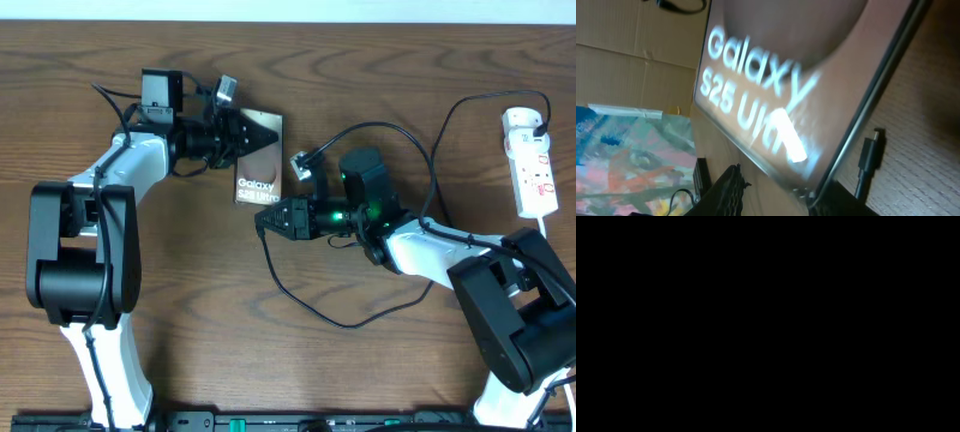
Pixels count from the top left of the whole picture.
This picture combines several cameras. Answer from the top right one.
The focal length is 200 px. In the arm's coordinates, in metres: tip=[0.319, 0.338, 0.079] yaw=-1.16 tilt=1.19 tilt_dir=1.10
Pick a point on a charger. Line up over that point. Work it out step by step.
Charger: pixel (869, 156)
Spot straight below the gripper: (870, 180)
Gap right in the picture ~ 0.005 m
Gap up in the picture ~ 0.015 m
Picture right, in the arm's axes = (cos(yaw), sin(yaw)) = (cos(-1.16), sin(-1.16)) = (0.399, -0.917)
Picture up, in the arm's axes = (-sin(yaw), cos(yaw)) = (0.917, 0.399)
Move = gap right * picture right + gap up * picture up = 0.005 * (0.399, -0.917) + 0.015 * (0.917, 0.399) = (0.016, 0.001) m
Goal = tip + move = (0.319, 0.338) + (0.016, 0.001) = (0.335, 0.339) m
Length of the move = sqrt(0.016**2 + 0.001**2) = 0.016 m
Lined up already (within 0.02 m)? 0.016 < 0.02, so yes
